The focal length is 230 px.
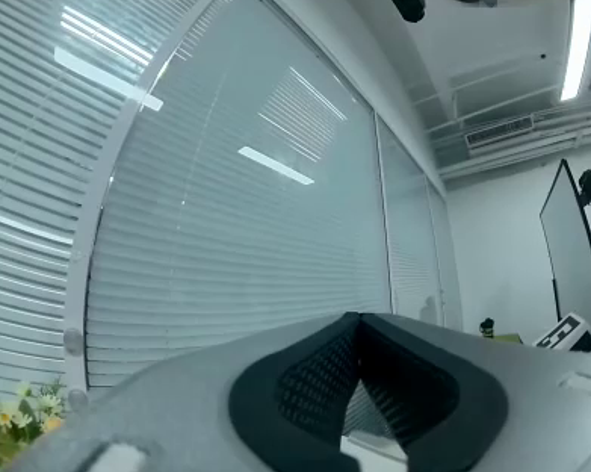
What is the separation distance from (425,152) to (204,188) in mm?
2532

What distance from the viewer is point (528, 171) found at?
80.62 inches

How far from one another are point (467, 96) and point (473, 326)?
292.3 cm

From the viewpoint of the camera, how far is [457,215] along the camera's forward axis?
8.729 feet

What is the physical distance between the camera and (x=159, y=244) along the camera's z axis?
436 millimetres

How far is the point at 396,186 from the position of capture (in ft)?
4.365

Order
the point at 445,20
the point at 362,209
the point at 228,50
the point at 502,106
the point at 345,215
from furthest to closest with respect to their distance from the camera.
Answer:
the point at 502,106, the point at 445,20, the point at 362,209, the point at 345,215, the point at 228,50

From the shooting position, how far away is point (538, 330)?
1697 mm

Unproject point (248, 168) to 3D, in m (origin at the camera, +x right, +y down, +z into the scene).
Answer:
(-0.130, -0.178, 0.606)

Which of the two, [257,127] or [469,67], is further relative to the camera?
[469,67]

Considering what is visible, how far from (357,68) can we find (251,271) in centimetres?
141.9

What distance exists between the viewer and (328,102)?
92.3 cm

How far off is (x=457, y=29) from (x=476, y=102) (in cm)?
111.2

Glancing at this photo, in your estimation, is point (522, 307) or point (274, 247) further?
point (522, 307)

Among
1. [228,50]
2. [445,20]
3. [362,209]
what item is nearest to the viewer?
[228,50]

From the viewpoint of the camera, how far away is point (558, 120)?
1388mm

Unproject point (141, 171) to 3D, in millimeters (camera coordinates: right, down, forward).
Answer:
(-308, -116, 418)

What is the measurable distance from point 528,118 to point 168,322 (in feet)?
11.141

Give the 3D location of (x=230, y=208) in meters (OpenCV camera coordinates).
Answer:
(-0.158, -0.065, 0.556)

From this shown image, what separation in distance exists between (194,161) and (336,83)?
2.932 feet

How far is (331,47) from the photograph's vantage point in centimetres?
100.3

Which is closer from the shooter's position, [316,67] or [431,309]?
[316,67]

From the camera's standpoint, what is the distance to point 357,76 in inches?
46.76
